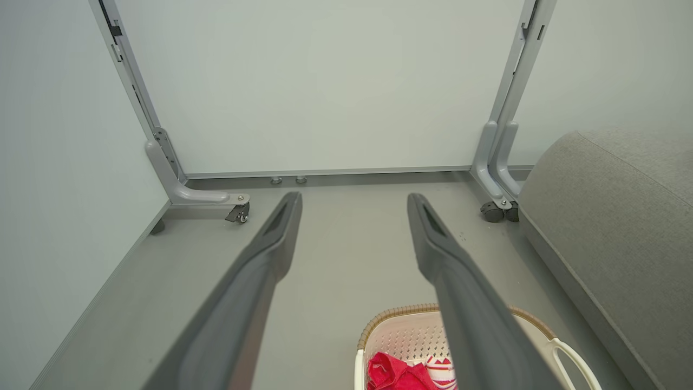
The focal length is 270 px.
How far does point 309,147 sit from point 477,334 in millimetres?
782

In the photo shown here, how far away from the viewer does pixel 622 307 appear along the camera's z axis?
1.340ft

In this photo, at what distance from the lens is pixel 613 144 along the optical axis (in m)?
0.478

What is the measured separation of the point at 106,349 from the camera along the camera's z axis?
502 mm

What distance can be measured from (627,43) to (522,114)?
319mm

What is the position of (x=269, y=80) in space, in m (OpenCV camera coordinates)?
(-0.201, -0.277, 0.690)

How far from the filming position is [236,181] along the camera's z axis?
947 millimetres

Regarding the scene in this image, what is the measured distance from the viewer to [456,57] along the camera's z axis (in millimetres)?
688

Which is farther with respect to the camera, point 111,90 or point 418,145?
point 418,145

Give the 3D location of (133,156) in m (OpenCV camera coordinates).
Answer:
(-0.488, -0.071, 0.595)

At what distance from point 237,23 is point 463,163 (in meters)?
0.765

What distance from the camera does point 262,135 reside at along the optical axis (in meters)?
0.776

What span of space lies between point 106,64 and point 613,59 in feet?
4.121

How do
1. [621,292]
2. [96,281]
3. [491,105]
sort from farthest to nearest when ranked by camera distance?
[491,105] → [96,281] → [621,292]

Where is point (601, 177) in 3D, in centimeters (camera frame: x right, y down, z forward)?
(46.0, -1.7, 46.5)

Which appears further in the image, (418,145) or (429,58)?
(418,145)

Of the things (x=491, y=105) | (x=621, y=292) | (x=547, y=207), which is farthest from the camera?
(x=491, y=105)

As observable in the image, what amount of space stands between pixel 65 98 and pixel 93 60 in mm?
102

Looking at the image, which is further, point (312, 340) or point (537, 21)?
point (537, 21)

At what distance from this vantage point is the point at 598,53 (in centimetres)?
69.8

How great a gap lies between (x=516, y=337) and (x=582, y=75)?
3.261 feet

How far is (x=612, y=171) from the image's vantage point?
452 mm

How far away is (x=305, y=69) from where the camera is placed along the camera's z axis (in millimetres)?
680
